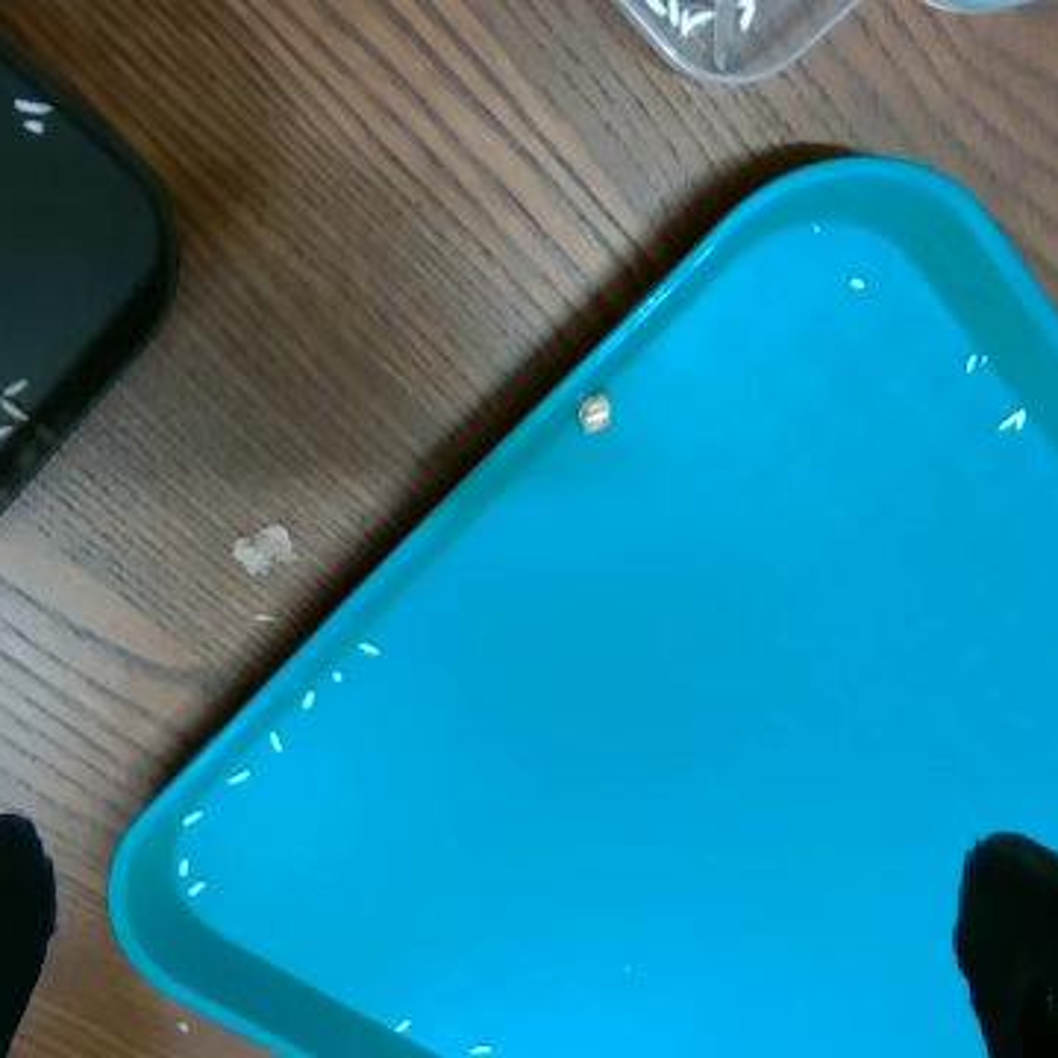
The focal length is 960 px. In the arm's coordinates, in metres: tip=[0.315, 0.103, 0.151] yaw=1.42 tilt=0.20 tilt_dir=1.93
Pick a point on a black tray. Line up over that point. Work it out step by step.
Black tray: at (45, 277)
Spot straight below the gripper: (397, 447)
Offset right in the image ~ -0.076 m
Offset up in the image ~ 0.044 m
Image right, in the arm's axes = (cos(yaw), sin(yaw)) = (cos(1.42), sin(1.42)) = (0.150, 0.989)
Image up, in the arm's axes = (-sin(yaw), cos(yaw)) = (-0.989, 0.150)
Move = offset right * image right + offset up * image up = -0.076 * (0.150, 0.989) + 0.044 * (-0.989, 0.150) = (-0.055, -0.069) m
Goal = tip + move = (0.315, 0.103) + (-0.055, -0.069) = (0.260, 0.034) m
Length of the move = sqrt((-0.055)**2 + (-0.069)**2) = 0.088 m
Already lined up (within 0.02 m)? 0.088 >= 0.02, so no
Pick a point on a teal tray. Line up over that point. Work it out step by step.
Teal tray: at (803, 630)
Spot straight below the gripper: (397, 447)
Offset right in the image ~ 0.116 m
Offset up in the image ~ -0.059 m
Image right, in the arm's axes = (cos(yaw), sin(yaw)) = (cos(1.42), sin(1.42)) = (0.150, 0.989)
Image up, in the arm's axes = (-sin(yaw), cos(yaw)) = (-0.989, 0.150)
Move = offset right * image right + offset up * image up = 0.116 * (0.150, 0.989) + (-0.059) * (-0.989, 0.150) = (0.076, 0.106) m
Goal = tip + move = (0.315, 0.103) + (0.076, 0.106) = (0.391, 0.209) m
Length of the move = sqrt(0.076**2 + 0.106**2) = 0.130 m
Already lined up (within 0.02 m)? 0.130 >= 0.02, so no
